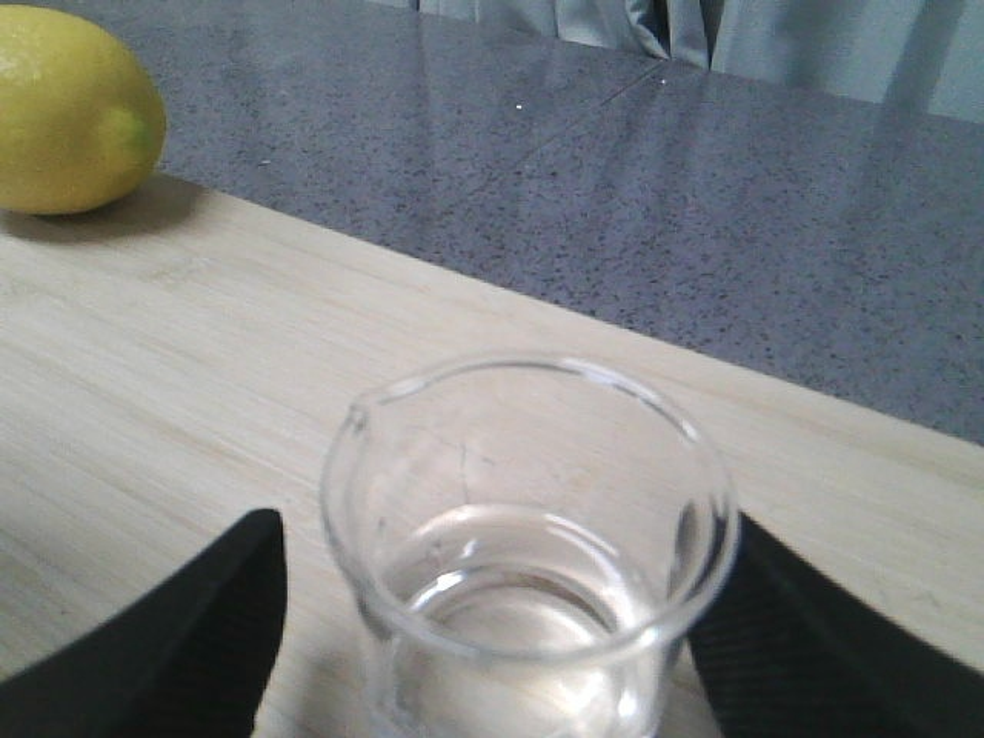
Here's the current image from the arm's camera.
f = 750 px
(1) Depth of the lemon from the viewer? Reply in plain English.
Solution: It's 0.224 metres away.
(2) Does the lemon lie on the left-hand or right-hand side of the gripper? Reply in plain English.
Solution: The lemon? left.
